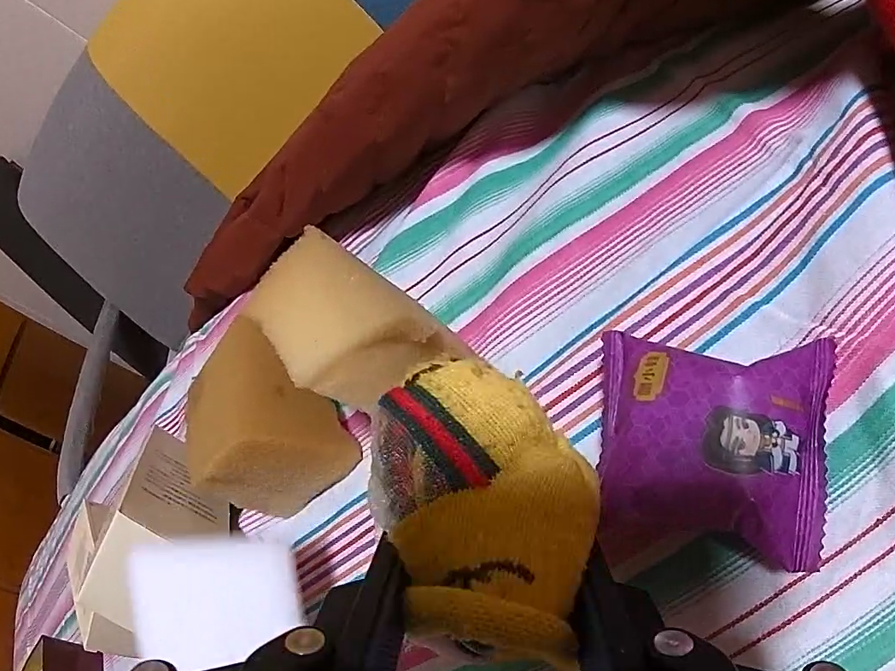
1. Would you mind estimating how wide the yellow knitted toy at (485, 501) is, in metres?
0.048 metres
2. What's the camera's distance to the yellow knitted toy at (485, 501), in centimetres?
9.9 centimetres
